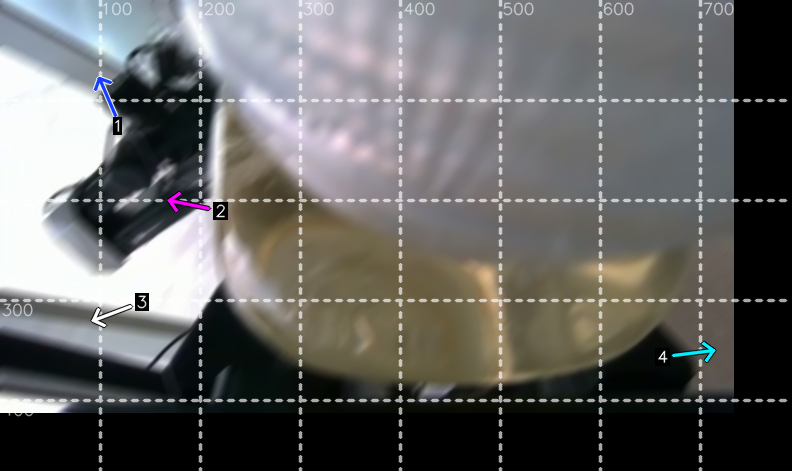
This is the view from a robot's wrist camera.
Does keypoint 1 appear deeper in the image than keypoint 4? Yes
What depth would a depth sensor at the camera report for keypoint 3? Roughly 56.0 inches from the viewpoint.
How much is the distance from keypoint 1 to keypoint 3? ~71.2 inches
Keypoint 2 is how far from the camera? Keypoint 2 sits about 23.7 inches away.
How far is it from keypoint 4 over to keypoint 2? The distance is about 26.7 inches.
